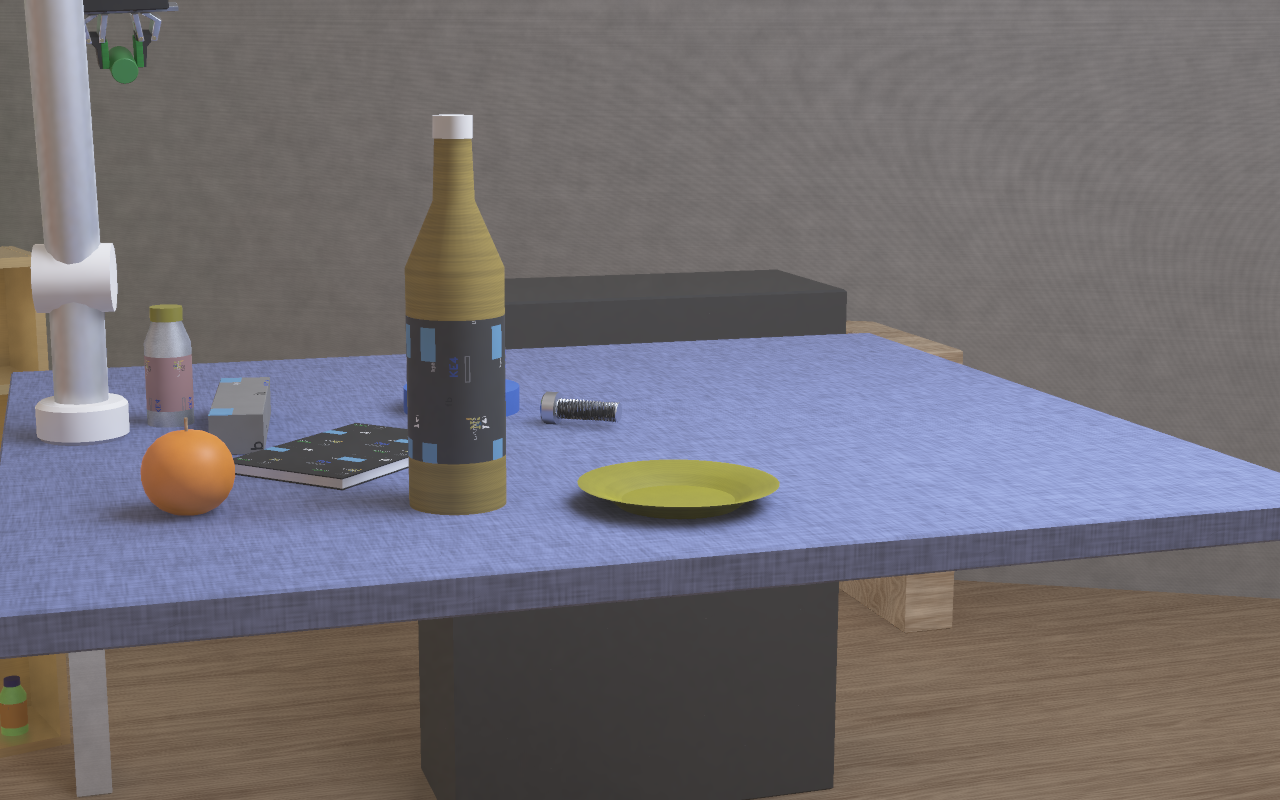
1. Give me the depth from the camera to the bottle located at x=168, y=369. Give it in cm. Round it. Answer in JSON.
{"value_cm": 165}
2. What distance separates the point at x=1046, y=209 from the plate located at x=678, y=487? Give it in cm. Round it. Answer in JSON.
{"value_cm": 301}
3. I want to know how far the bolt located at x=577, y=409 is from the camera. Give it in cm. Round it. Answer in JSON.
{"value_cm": 167}
